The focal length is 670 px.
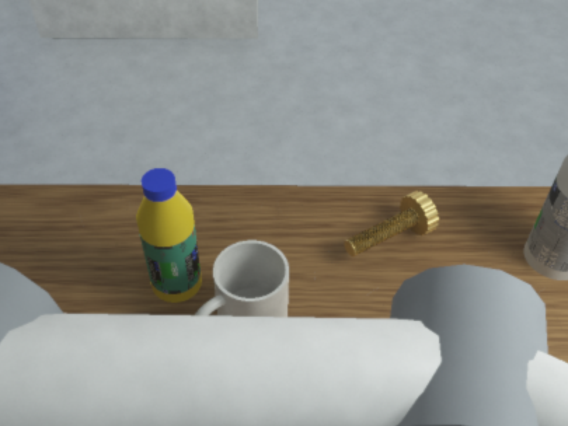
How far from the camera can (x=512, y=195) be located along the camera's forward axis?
2.613 ft

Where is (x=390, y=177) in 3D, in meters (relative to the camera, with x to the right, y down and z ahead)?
(0.277, -0.093, 1.753)

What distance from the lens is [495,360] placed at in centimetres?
39.8

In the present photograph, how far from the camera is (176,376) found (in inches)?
14.23

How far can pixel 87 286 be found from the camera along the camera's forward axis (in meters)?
0.700

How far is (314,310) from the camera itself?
68.4 centimetres

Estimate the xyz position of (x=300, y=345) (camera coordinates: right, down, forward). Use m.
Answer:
(0.010, 0.077, 0.389)

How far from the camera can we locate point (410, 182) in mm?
1741

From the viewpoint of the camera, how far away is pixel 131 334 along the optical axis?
370mm

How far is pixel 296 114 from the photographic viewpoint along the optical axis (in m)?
1.918

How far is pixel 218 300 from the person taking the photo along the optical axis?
608 mm

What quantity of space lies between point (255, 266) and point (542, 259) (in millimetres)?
301

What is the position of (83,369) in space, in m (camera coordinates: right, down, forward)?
(-0.106, 0.083, 0.351)
